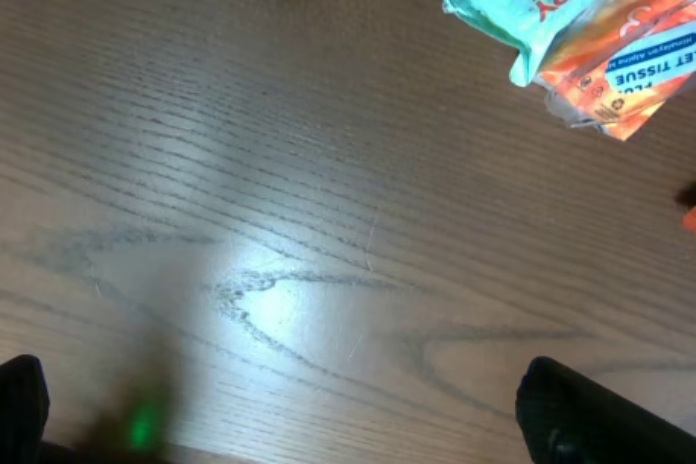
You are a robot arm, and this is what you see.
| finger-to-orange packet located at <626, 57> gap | 0.19 m |
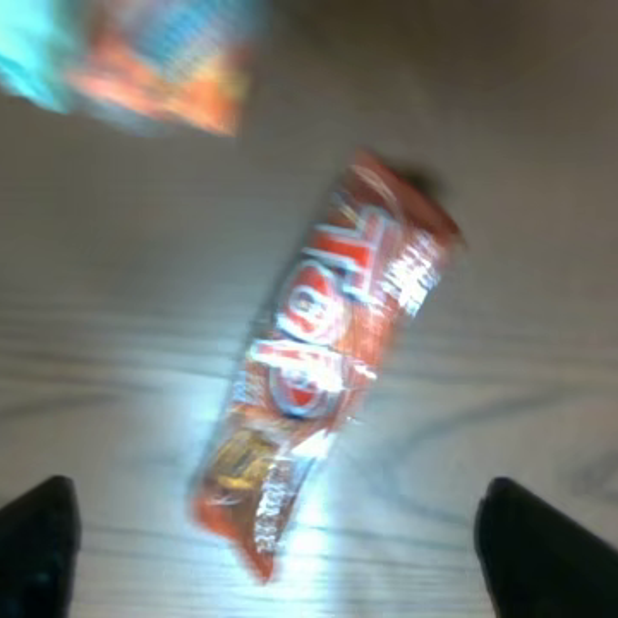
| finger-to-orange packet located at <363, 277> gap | 0.13 m |
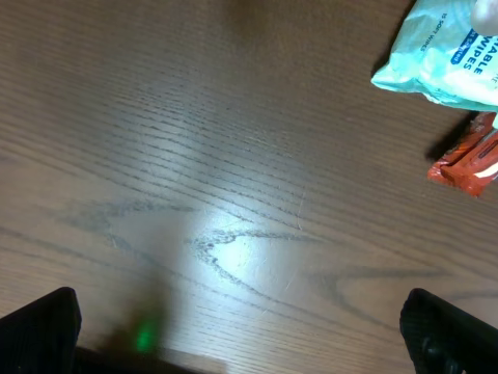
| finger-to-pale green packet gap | 0.18 m |
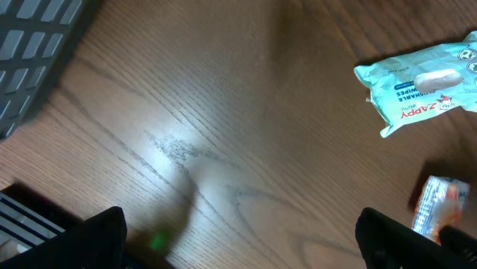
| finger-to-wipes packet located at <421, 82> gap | 0.25 m |
